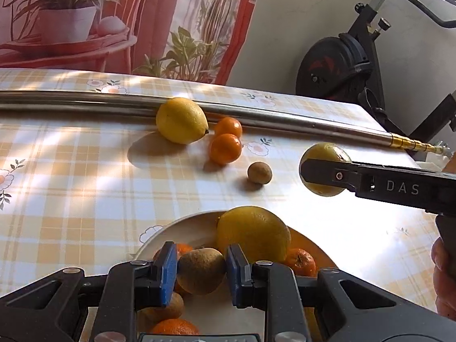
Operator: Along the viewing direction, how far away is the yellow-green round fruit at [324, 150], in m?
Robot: 0.227 meters
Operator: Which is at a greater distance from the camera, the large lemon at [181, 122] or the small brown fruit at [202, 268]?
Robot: the large lemon
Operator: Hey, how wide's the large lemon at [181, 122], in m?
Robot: 0.057 meters
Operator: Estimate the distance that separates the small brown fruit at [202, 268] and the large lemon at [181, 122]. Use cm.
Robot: 23.8 centimeters
